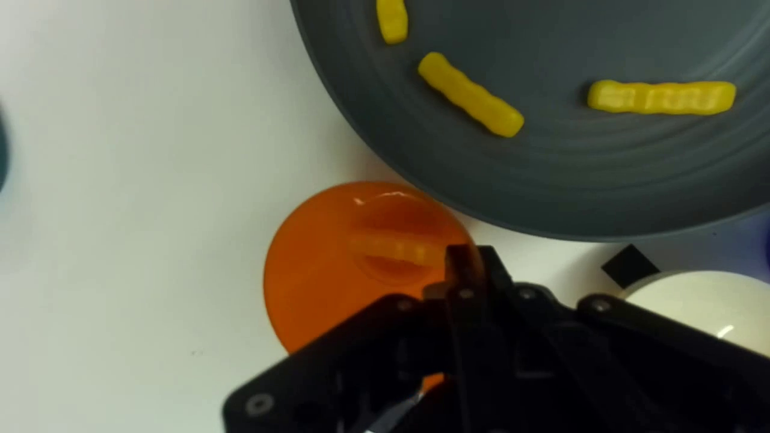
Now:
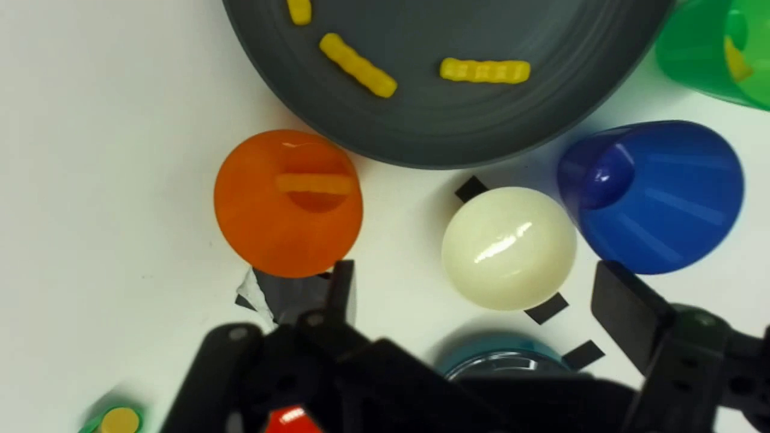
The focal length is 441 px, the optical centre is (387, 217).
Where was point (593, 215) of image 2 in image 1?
out of view
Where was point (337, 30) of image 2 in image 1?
[441, 49]
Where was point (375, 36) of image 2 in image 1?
[495, 54]
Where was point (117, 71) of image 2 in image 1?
[171, 111]
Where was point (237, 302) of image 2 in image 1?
hidden
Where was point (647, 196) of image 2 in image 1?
out of view
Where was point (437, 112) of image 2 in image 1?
[581, 156]
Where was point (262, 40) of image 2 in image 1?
[343, 65]
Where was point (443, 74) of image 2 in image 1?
[594, 104]
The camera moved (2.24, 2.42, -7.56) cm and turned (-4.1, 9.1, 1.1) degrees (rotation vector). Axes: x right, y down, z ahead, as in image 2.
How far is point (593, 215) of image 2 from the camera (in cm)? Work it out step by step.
In image 1: out of view, so can't triangulate
Depth by eye ≈ 29.9 cm
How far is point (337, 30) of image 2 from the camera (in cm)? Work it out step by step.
In image 1: (441, 49)
Lens distortion: small
Corrected for the turn = (441, 49) rotated by (4.1, -9.1, -1.1) degrees = (368, 13)
Parallax in x = 368 - 337 = 31 px
Pixels from centre = 368 - 387 = -19 px
Depth = (focal length · move right - pixels from centre · move ahead) / parallax = (441 · 2.24 - (-19) · (-7.56)) / 31 = (987.84 - 143.64) / 31 = 844.2 / 31 = 27.2 cm
